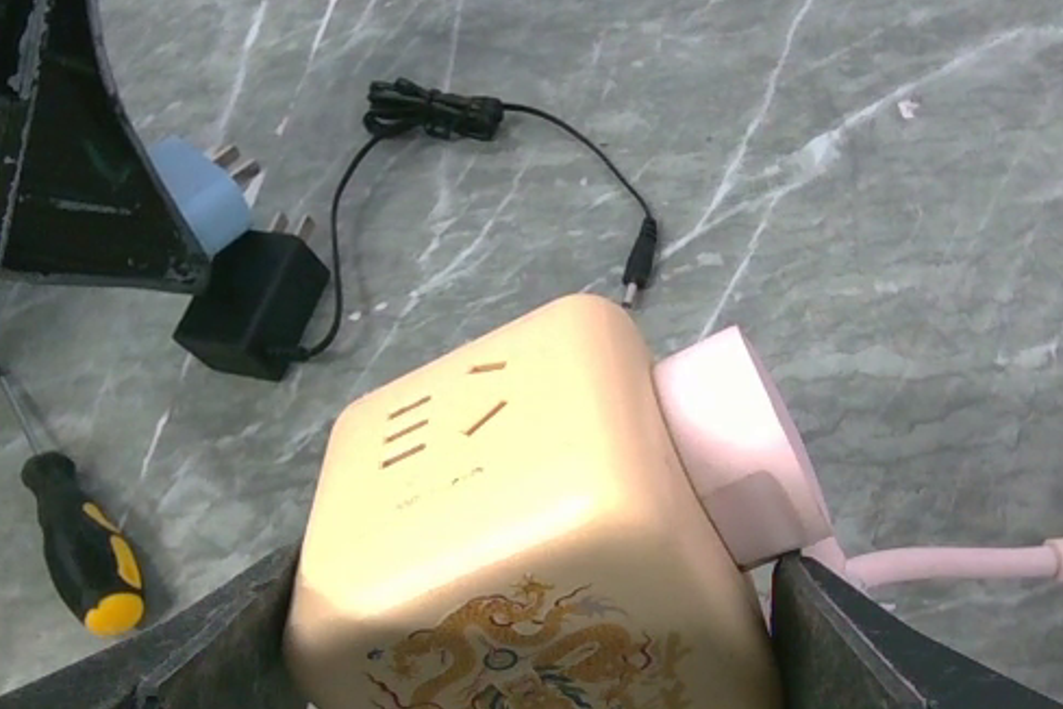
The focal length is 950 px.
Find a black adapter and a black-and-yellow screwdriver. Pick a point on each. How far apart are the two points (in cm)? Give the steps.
Black adapter: at (246, 318), depth ≈ 32.7 cm
Black-and-yellow screwdriver: at (92, 564), depth ≈ 30.6 cm
Gap across the image ≈ 9.4 cm
Depth gap = 32.7 - 30.6 = 2.1 cm
Distance = √(gap across the image² + depth gap²) = √(9.4² + 2.1²) = 9.6 cm
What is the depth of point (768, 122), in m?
0.334
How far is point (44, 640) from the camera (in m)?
0.327
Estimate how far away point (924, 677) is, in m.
0.093
